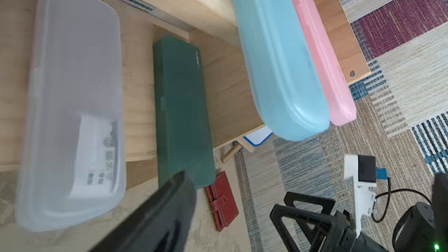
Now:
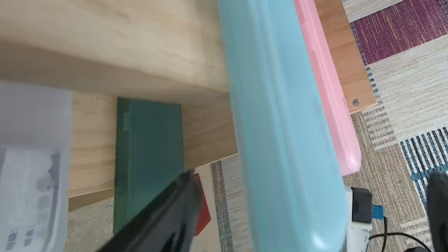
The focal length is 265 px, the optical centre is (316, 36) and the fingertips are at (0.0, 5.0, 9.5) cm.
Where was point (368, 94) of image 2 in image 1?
[363, 65]
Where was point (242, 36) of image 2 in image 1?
out of view
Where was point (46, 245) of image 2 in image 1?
[113, 186]
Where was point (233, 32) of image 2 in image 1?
out of view
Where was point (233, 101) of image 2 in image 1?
[238, 31]
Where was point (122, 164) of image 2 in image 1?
[162, 138]
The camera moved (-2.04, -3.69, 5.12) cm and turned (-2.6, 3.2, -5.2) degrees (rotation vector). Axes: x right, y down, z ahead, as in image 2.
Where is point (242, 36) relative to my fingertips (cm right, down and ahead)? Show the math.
Same point in image 1: out of view, so can't triangulate
Estimated depth ≈ 10.7 cm
Right of the camera = (x − centre x) × depth ÷ focal length = (242 − 316) × 10.7 ÷ 265 = -3.0 cm
Down from the camera = (y − centre y) × depth ÷ focal length = (36 − 36) × 10.7 ÷ 265 = 0.0 cm
From the fingertips = (right, down, depth) − fingertips = (-3.0, 0.0, 10.7) − (0.0, 5.0, 9.5) = (-3.0, -5.0, 1.2) cm
Would the fingertips close on that exact spot? no
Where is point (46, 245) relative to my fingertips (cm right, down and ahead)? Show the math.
Same point in image 1: (113, 186)
Lens distortion: small
With the camera's turn undone = (113, 186) rotated by (2.6, -3.2, 5.2) degrees = (81, 157)
Disparity in y = 157 − 245 = -88 px
Pixels from centre = 157 − 36 = 121 px
Depth = (focal length × move down − pixels from centre × move ahead) ÷ disparity = (265 × (-3.69) − 121 × 5.12) ÷ (-88) = (-977.85 − 619.52) ÷ (-88) = -1597.37 ÷ (-88) = 18.2 cm
Right of the camera ≈ -18.6 cm
Down from the camera ≈ 13.5 cm
From the fingertips = (right, down, depth) − fingertips = (-18.6, 13.5, 18.2) − (0.0, 5.0, 9.5) = (-18.6, 8.5, 8.7) cm
Would the fingertips close on that exact spot? no
